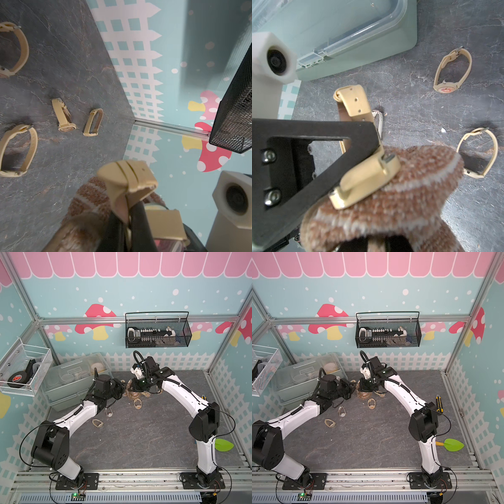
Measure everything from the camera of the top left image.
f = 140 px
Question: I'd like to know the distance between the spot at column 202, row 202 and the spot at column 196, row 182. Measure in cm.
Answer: 7.9

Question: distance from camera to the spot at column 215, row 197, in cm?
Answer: 13.6

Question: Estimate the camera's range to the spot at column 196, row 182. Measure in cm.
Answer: 68.6

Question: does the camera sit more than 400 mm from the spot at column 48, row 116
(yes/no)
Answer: no

